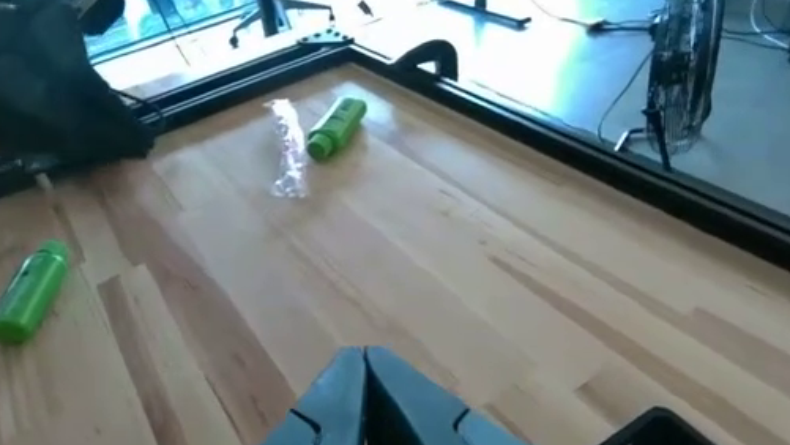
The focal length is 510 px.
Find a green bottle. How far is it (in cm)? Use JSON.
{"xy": [14, 317], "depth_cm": 37.9}
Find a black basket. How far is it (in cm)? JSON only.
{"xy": [655, 444], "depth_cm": 22.7}
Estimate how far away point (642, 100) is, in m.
2.149
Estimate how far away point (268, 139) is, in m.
0.571
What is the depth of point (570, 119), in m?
2.121
